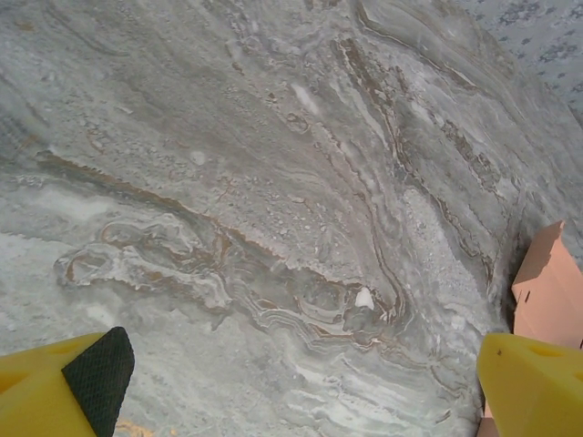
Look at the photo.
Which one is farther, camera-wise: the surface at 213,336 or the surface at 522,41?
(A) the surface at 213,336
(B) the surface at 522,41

(B)

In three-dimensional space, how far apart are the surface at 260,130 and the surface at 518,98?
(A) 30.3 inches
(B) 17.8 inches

(B)

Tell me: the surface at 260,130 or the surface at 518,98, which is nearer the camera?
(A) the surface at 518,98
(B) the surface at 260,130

(B)

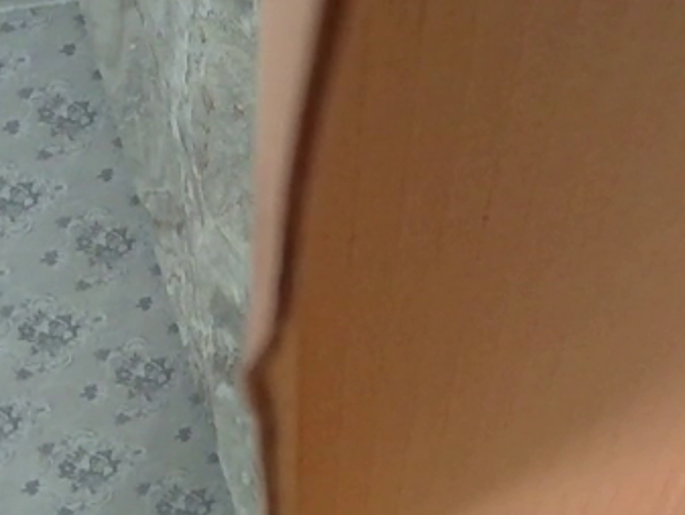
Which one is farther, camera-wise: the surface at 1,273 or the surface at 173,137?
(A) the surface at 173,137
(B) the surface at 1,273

(B)

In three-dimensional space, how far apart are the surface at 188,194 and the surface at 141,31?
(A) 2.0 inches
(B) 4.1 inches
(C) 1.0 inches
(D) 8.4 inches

(B)

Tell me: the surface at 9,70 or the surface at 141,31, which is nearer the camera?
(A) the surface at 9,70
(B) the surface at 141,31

(B)

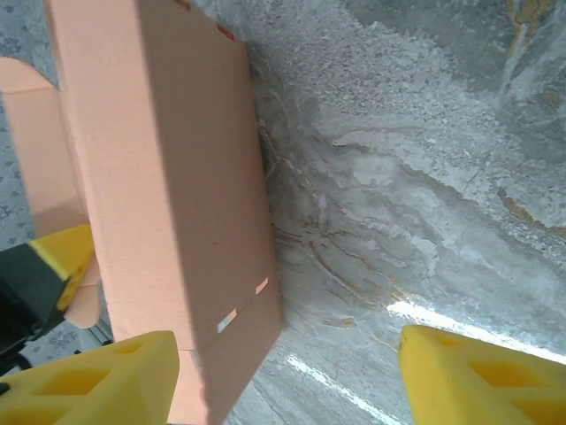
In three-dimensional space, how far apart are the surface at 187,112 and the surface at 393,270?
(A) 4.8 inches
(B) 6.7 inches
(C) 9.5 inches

(A)

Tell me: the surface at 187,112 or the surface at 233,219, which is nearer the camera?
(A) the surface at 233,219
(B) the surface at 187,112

(B)

